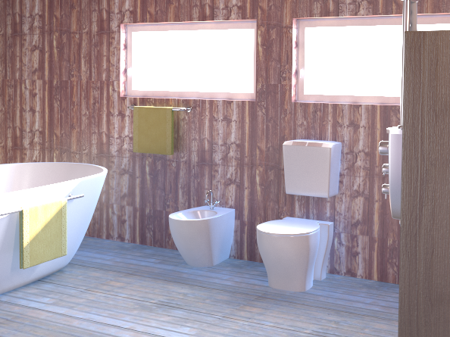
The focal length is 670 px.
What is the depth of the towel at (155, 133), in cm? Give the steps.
Endpoints: (153, 106), (153, 153)
True size ≈ 36.0 cm
Size in pixels = 153 - 106 = 47 px
Depth = focal length · true size / size in pixels = 670 · 36.0 / 47 = 513.2 cm
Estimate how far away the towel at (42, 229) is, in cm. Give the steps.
Endpoints: (65, 199), (20, 267)
True size ≈ 49.2 cm
Size in pixels = √((65 - 20)² + (267 - 199)²) = 82 px
Depth = focal length · true size / size in pixels = 670 · 49.2 / 82 = 402.0 cm
